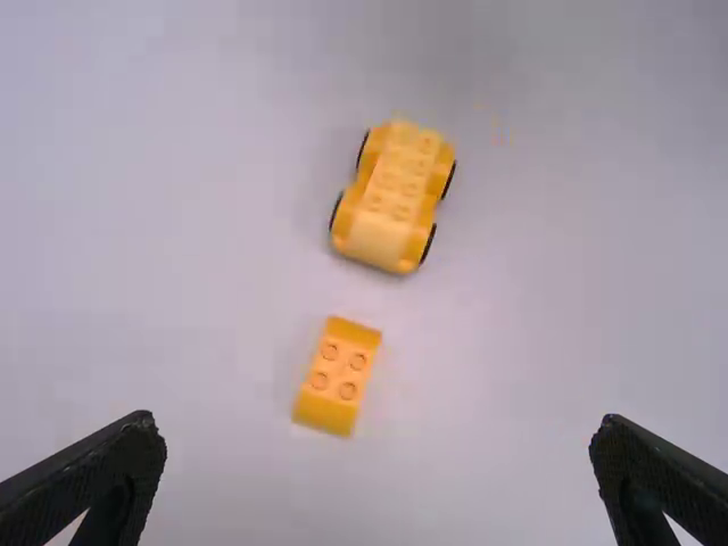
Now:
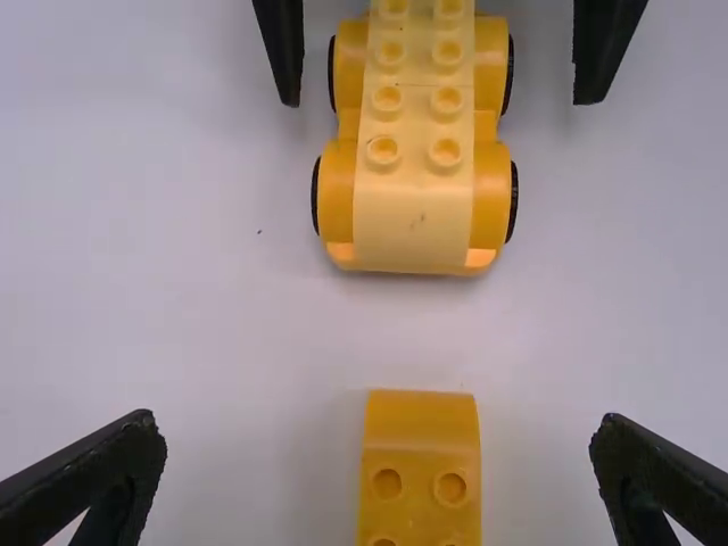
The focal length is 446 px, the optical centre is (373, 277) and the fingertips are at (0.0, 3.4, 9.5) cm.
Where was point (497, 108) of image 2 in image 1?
[438, 195]
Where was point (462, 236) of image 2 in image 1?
[399, 252]
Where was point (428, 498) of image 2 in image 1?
[347, 363]
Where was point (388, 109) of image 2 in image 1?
[383, 183]
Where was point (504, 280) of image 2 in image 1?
[416, 282]
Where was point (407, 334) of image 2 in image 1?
[360, 295]
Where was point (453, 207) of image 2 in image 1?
[398, 237]
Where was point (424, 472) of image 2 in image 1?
[348, 352]
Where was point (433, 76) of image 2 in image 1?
[410, 174]
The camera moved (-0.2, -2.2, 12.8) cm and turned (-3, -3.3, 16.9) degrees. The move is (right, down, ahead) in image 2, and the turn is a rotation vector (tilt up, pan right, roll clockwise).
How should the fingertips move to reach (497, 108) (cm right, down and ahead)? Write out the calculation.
Match in image 1: (438, 195)
Lens distortion: small
Corrected for the turn = (438, 195) rotated by (3, 3.3, -16.9) degrees = (434, 151)
Shift in x = 434 − 497 = -63 px
Pixels from centre = 434 − 373 = 61 px
Depth = (focal length × move right − pixels from centre × move ahead) / shift = (446 × (-0.2) − 61 × 12.8) / (-63) = (-89.2 − 780.8) / (-63) = -870 / (-63) = 13.8 cm
Right of the camera = (x − centre x) × depth / focal length = (497 − 373) × 13.8 / 446 = 3.8 cm
Down from the camera = (y − centre y) × depth / focal length = (108 − 277) × 13.8 / 446 = -5.2 cm
From the fingertips = (right, down, depth) − fingertips = (3.8, -5.2, 13.8) − (0.0, 3.4, 9.5) = (3.8, -8.6, 4.3) cm
Would closing now pinch that exact spot? no
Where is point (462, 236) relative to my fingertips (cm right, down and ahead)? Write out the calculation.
Match in image 1: (399, 252)
Lens distortion: small
Corrected for the turn = (399, 252) rotated by (3, 3.3, -16.9) degrees = (413, 218)
Shift in x = 413 − 462 = -49 px
Pixels from centre = 413 − 373 = 40 px
Depth = (focal length × move right − pixels from centre × move ahead) / shift = (446 × (-0.2) − 40 × 12.8) / (-49) = (-89.2 − 512) / (-49) = -601.2 / (-49) = 12.3 cm
Right of the camera = (x − centre x) × depth / focal length = (462 − 373) × 12.3 / 446 = 2.5 cm
Down from the camera = (y − centre y) × depth / focal length = (236 − 277) × 12.3 / 446 = -1.1 cm
From the fingertips = (right, down, depth) − fingertips = (2.5, -1.1, 12.3) − (0.0, 3.4, 9.5) = (2.5, -4.5, 2.8) cm
Would closing now pinch that exact spot? no
